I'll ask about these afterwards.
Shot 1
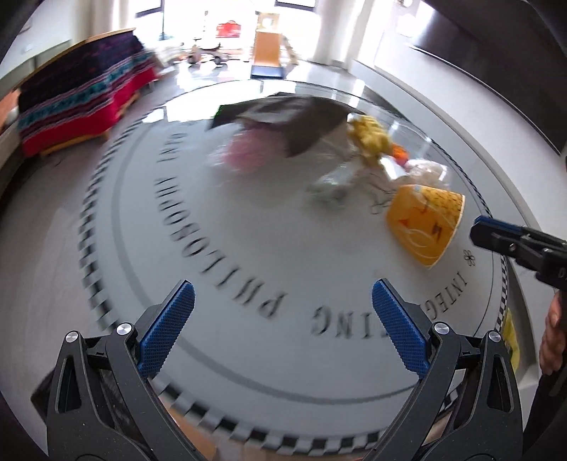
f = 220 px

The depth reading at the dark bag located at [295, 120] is twenty-four centimetres.
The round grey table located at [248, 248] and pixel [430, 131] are one hundred fifty-three centimetres apart.
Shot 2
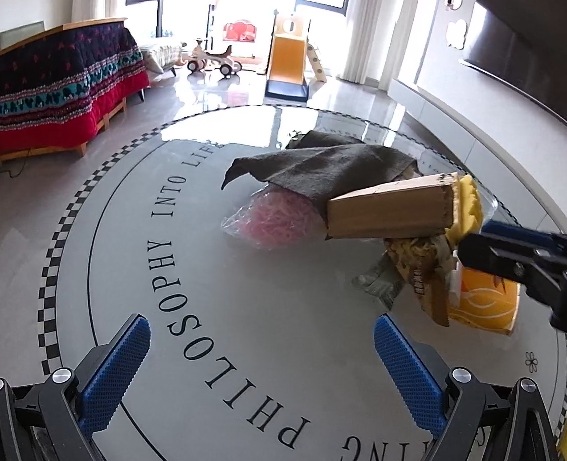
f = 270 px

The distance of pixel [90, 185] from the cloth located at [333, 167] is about twenty-nine centimetres.
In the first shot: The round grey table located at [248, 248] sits twenty centimetres from the camera.
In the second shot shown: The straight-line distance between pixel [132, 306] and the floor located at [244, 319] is nine centimetres.
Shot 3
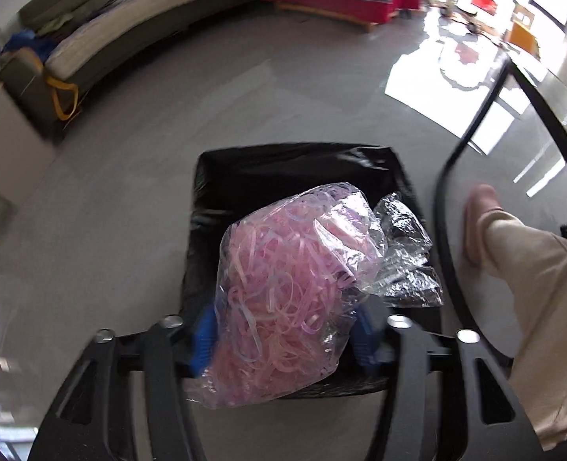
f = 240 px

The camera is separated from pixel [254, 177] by thirty-seven centimetres.
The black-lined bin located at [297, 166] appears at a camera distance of thirty-six centimetres.
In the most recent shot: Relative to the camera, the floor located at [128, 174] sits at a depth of sixty-six centimetres.
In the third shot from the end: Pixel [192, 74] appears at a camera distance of one hundred eighty centimetres.
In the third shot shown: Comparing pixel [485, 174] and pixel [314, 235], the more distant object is pixel [485, 174].
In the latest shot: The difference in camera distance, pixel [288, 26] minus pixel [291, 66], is twenty-one centimetres.
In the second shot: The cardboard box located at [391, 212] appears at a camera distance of eighteen centimetres.
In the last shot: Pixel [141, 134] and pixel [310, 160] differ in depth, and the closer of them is pixel [310, 160].
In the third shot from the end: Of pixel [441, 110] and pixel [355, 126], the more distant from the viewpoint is pixel [441, 110].
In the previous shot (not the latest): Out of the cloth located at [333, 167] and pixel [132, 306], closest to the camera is pixel [132, 306].
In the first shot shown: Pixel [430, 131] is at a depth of one hundred fourteen centimetres.
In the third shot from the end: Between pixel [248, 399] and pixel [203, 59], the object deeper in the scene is pixel [203, 59].
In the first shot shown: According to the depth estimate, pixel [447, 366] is four centimetres from the camera.
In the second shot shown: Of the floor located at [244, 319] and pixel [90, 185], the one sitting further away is pixel [90, 185].
